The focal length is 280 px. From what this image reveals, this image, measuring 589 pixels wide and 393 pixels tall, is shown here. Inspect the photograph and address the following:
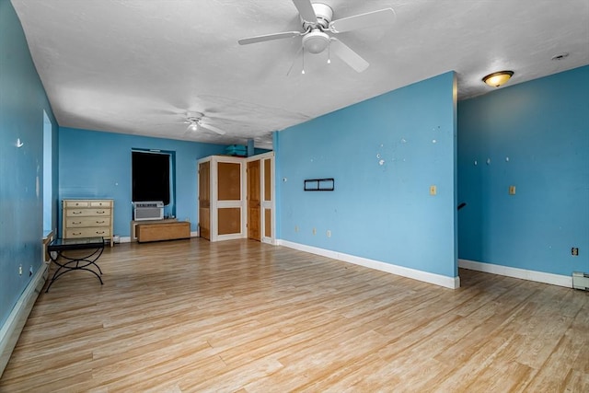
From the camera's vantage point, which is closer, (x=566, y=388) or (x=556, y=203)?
(x=566, y=388)

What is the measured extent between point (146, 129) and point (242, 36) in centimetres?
471

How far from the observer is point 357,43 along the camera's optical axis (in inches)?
107

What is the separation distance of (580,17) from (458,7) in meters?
1.10

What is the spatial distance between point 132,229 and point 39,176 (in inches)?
147

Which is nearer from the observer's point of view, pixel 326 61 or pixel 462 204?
pixel 326 61

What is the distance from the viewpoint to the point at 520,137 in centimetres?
371

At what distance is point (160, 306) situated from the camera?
2.79 metres

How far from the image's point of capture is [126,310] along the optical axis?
2.69m

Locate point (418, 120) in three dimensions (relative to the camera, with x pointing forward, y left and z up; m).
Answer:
(3.69, -1.66, 1.02)

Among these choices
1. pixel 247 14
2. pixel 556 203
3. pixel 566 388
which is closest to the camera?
pixel 566 388

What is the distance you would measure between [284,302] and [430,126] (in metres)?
2.82

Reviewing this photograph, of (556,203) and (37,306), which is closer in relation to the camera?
(37,306)

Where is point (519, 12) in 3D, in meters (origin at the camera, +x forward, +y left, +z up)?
(2.25, -1.83, 1.50)

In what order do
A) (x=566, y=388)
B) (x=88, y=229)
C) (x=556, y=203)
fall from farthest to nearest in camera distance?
(x=88, y=229) → (x=556, y=203) → (x=566, y=388)

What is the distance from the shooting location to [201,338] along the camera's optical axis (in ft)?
7.11

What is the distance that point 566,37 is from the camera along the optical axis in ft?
8.57

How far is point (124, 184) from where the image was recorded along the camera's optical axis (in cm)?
687

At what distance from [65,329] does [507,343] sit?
11.5ft

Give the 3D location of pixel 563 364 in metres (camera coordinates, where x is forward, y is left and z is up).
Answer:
(1.81, -1.77, -1.11)

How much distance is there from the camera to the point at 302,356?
192 centimetres

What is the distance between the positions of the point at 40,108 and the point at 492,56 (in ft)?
17.9

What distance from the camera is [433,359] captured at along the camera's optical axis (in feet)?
6.16
